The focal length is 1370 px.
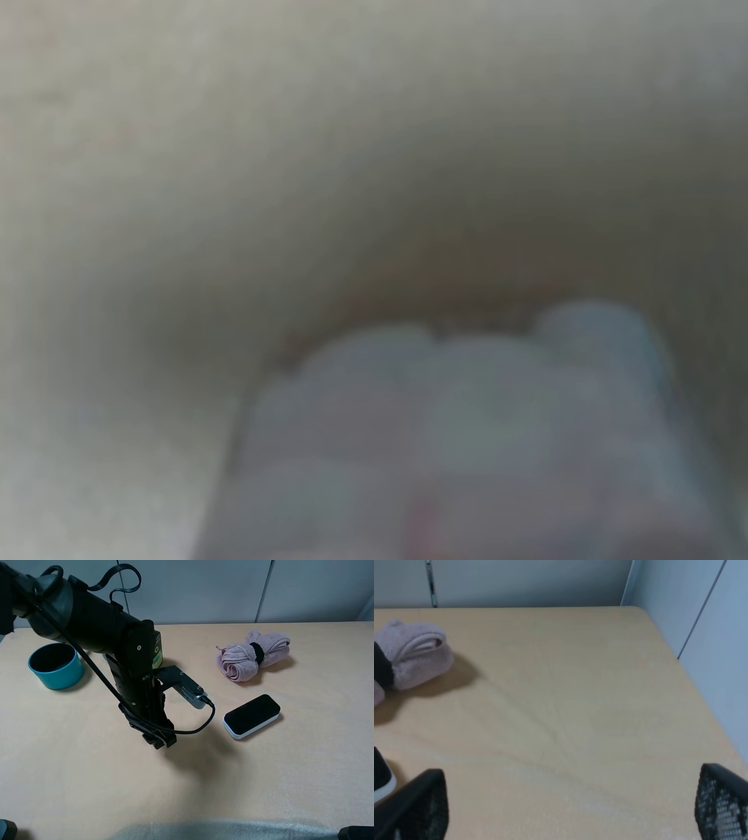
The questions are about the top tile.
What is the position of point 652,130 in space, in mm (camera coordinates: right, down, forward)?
(24, -13, 118)

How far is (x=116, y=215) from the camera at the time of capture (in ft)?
0.404

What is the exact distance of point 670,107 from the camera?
0.117 m

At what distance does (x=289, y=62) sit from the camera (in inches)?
4.67

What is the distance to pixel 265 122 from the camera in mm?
120

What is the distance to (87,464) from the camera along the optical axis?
129mm

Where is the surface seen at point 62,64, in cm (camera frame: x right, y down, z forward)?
(-2.6, -1.8, 12.0)

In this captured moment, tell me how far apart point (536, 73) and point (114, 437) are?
0.051 m

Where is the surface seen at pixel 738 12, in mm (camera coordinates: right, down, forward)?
(30, -22, 115)

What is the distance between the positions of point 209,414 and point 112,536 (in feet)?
0.051

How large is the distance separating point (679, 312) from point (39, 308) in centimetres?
5.7

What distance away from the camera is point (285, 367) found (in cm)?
12.5

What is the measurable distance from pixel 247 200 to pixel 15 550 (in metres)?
0.041

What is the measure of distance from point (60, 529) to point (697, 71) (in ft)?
0.235

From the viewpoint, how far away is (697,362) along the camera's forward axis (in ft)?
0.402

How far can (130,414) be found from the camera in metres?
0.128

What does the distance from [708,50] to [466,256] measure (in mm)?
27

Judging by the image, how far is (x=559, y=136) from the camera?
0.388 feet
